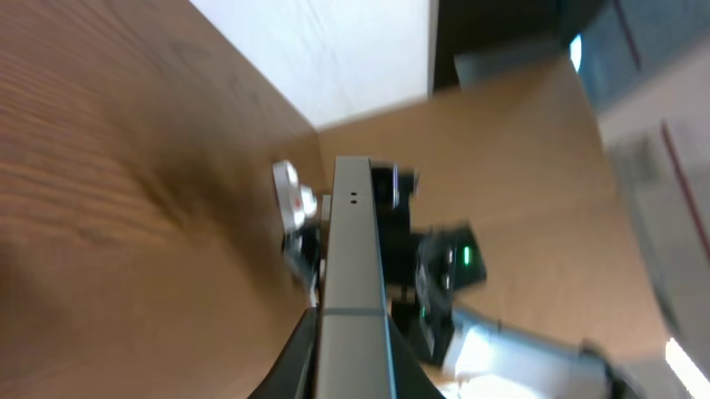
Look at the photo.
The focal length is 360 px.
How much distance separates the camera from the spot at (x=544, y=31) in millimetres? Answer: 1055
What's the as-the-crow-flies distance from the spot at (x=658, y=44) to the spot at (x=688, y=83) in millimetres? Answer: 366
what is distance of the spot at (x=318, y=110) to the camera
I need it in millimetres. Answer: 1006
